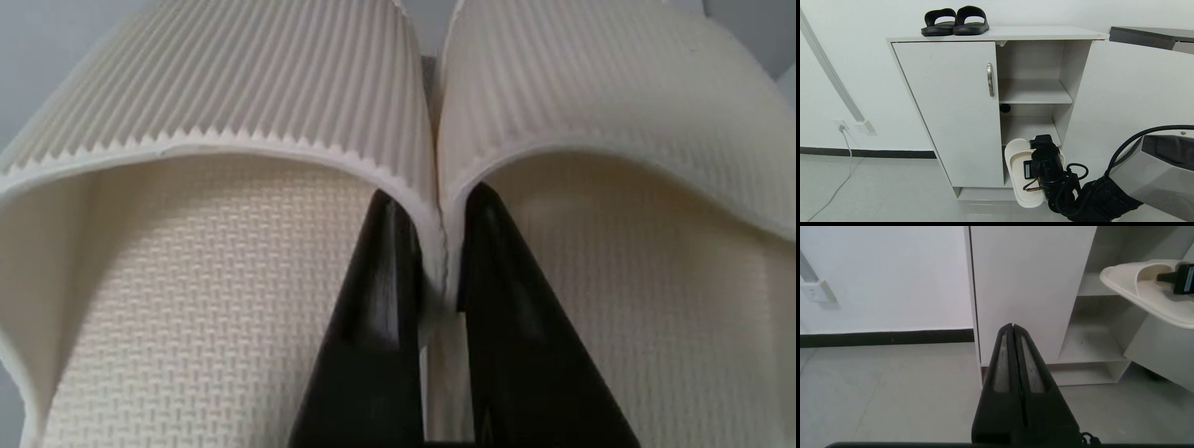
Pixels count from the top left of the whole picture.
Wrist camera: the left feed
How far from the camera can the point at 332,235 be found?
0.128 metres

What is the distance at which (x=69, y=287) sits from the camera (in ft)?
0.457

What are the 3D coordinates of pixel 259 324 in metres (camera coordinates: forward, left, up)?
(0.126, 0.034, -0.024)

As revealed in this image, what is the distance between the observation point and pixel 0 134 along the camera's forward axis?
1.124 ft

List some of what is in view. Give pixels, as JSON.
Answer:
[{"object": "white slippers", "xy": [209, 206]}]

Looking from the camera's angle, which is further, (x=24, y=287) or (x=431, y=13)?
(x=431, y=13)

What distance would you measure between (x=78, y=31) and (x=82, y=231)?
0.538 feet

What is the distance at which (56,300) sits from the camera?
135 mm

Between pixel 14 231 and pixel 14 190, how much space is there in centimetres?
1.5

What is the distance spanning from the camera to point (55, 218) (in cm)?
13.1

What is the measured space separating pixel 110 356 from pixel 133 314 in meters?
0.011

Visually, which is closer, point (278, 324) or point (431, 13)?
point (278, 324)

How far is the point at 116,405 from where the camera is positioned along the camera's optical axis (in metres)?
0.126

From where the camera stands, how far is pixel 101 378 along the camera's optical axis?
0.130 m

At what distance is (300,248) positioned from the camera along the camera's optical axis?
0.421 feet

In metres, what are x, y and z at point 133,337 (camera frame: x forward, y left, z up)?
(0.133, 0.068, -0.029)

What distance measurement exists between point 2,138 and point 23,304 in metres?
0.290
